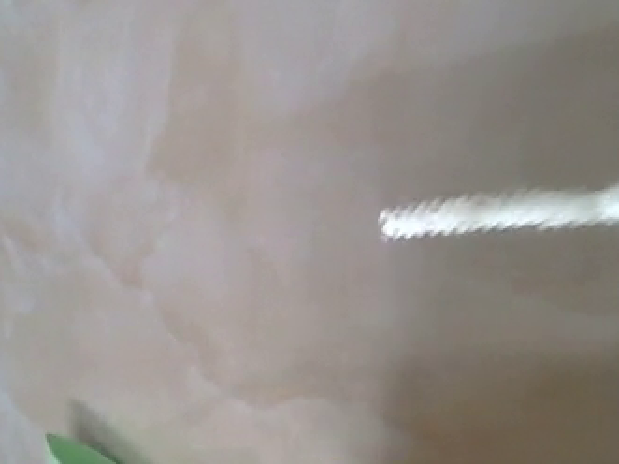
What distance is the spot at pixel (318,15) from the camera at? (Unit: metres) 0.094 m
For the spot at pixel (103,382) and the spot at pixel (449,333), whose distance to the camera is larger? the spot at pixel (103,382)
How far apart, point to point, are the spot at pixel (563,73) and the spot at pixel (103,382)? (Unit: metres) 0.109 m
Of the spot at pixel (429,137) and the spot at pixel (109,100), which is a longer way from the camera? the spot at pixel (109,100)
